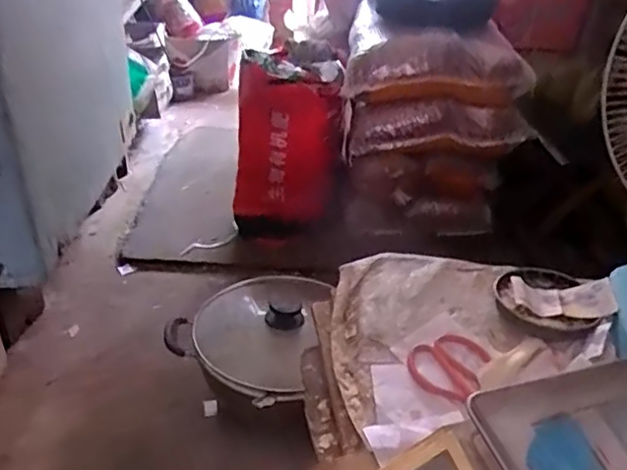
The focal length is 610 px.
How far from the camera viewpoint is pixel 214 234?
170.2cm

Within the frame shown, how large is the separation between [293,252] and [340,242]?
133mm

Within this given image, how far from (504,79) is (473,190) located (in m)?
0.30

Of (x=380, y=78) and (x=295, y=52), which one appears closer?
(x=380, y=78)

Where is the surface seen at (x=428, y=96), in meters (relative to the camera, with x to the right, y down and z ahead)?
(0.277, -0.333, 1.458)

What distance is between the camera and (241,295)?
1.23 metres

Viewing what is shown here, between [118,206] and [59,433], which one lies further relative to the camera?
[118,206]

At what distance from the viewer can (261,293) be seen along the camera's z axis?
123.2 cm

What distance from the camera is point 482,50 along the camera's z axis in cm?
142.2

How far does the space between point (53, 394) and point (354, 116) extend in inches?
35.85

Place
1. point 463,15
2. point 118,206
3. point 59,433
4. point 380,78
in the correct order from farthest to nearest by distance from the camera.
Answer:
point 118,206, point 463,15, point 380,78, point 59,433

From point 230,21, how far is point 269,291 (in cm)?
187.4

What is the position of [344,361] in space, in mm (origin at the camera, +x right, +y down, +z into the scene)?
(37, 154, 737)

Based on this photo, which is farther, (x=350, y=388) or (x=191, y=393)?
(x=191, y=393)

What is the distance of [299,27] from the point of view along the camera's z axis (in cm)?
267.5

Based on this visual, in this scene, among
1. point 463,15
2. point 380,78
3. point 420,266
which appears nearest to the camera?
point 420,266

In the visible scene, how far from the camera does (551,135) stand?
4.955ft

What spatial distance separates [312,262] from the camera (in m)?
1.70

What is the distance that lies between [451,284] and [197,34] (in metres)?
2.29

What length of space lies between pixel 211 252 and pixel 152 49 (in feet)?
3.51

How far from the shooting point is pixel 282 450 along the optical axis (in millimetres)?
1130

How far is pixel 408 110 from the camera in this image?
1.48 meters

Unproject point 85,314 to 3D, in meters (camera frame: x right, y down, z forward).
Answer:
(-0.542, 0.188, 1.439)
